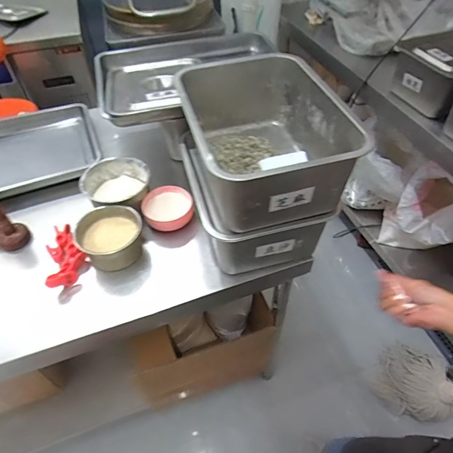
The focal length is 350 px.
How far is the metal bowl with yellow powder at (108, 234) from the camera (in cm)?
76.6
